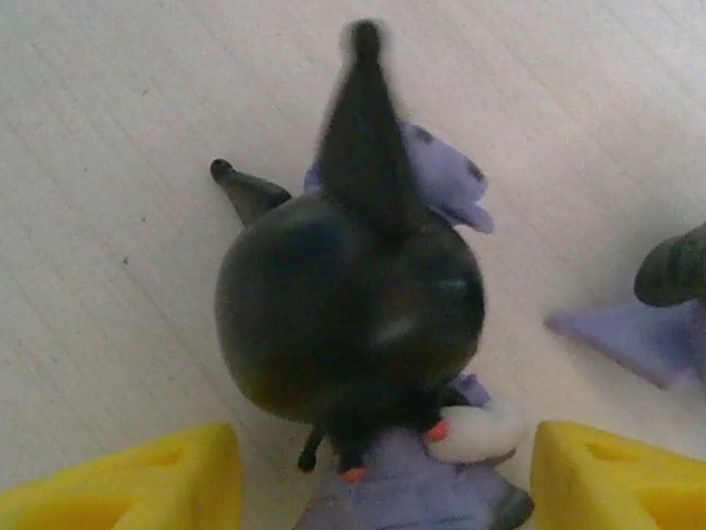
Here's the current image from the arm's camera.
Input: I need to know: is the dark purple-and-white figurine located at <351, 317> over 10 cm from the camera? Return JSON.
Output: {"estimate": false}
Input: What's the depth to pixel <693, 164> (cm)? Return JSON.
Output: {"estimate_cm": 11.5}
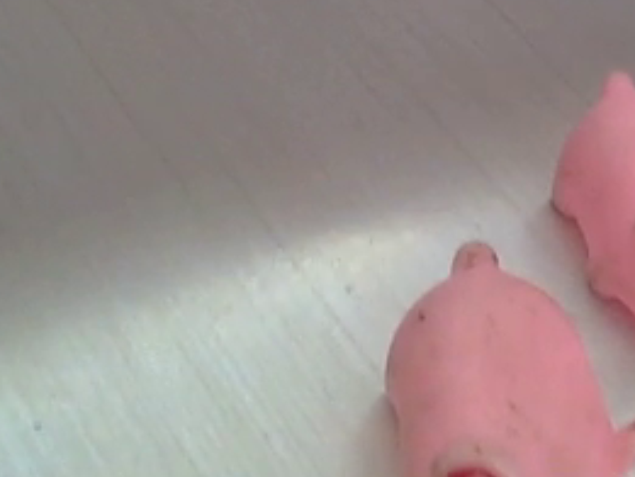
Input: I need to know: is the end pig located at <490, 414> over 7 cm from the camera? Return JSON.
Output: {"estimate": true}
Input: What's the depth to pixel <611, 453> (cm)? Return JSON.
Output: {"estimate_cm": 13.1}
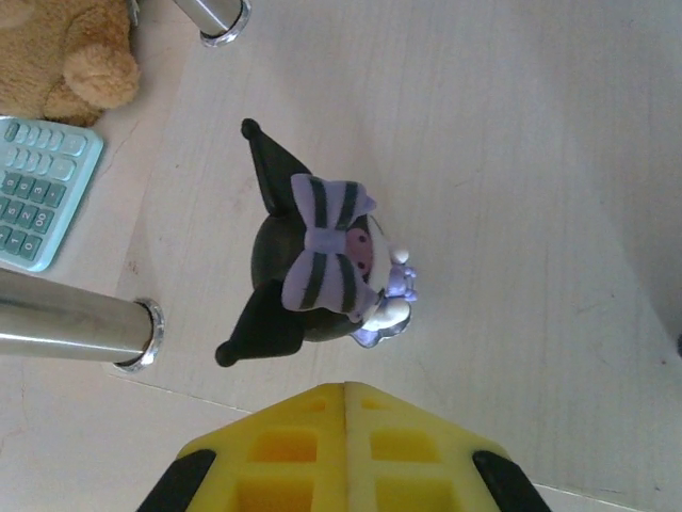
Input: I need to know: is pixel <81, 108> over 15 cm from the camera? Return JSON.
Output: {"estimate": true}
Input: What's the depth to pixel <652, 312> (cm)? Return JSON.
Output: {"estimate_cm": 10.5}
